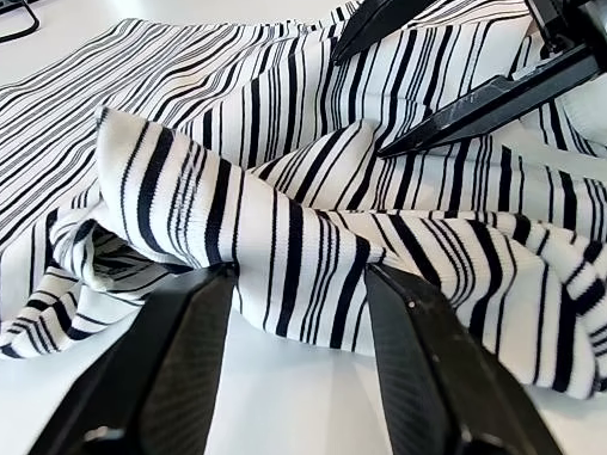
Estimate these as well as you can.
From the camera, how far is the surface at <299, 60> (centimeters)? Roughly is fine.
About 19 centimeters.
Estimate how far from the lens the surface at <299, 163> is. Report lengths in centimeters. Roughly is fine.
About 17 centimeters.
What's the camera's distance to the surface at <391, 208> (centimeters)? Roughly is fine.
About 15 centimeters.
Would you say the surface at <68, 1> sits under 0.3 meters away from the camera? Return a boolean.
False
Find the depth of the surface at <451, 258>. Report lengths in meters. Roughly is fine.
About 0.11 meters.
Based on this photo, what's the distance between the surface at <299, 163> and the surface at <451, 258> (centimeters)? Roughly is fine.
About 8 centimeters.
